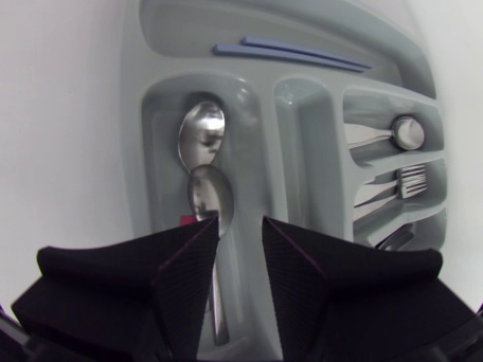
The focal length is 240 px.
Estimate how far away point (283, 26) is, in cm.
18.1
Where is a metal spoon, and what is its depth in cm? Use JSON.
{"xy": [202, 128], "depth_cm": 13.1}
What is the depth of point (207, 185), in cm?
13.3
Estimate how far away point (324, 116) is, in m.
0.142
